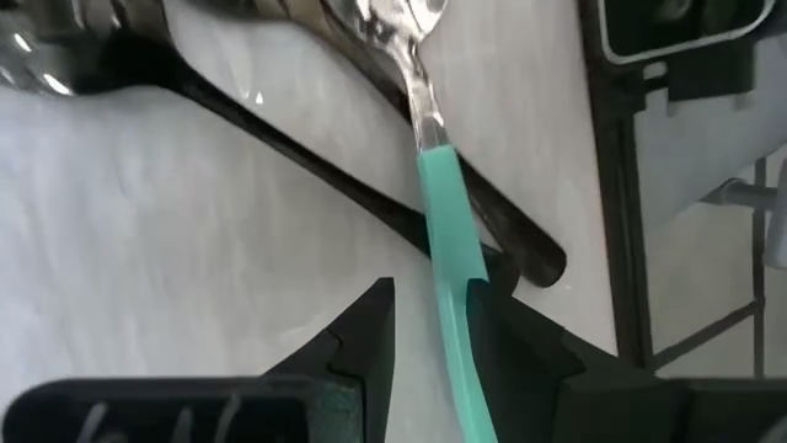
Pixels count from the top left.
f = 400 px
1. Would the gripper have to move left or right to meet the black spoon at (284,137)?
left
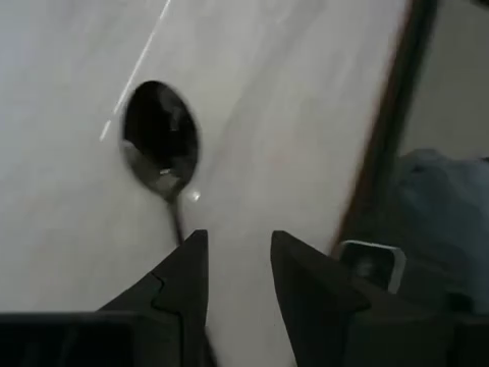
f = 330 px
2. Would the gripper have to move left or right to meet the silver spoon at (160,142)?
left
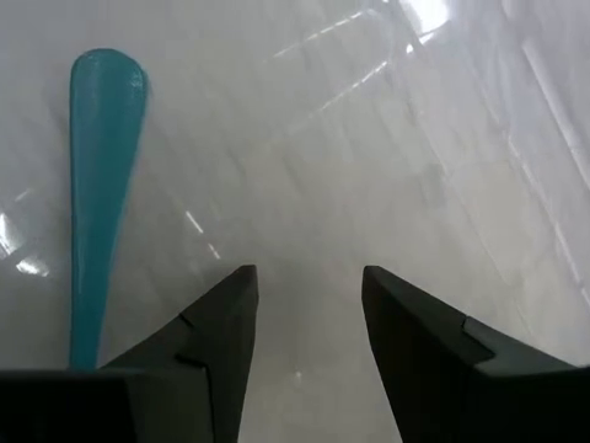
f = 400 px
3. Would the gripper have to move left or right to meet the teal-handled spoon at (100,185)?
left
